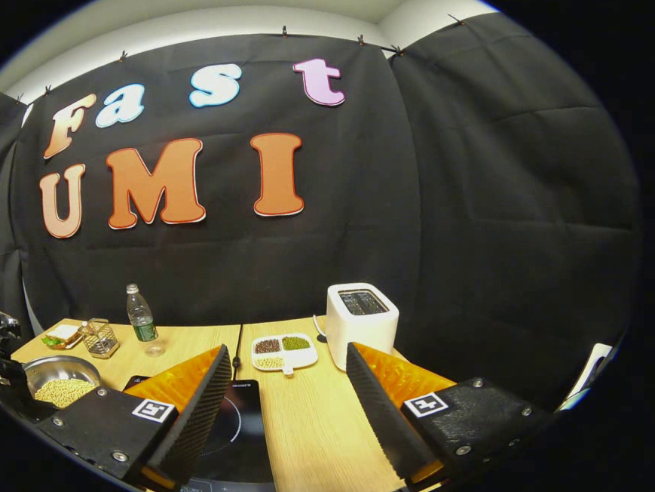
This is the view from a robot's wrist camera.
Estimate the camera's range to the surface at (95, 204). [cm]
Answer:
About 55.1 cm.
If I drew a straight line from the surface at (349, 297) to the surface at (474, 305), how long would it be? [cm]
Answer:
About 55.3 cm.
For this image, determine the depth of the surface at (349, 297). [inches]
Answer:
About 20.3 in.
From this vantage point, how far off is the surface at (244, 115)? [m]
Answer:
About 0.691 m.
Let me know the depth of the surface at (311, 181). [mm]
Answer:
About 794 mm.
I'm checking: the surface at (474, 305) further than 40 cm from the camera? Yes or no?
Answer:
Yes.
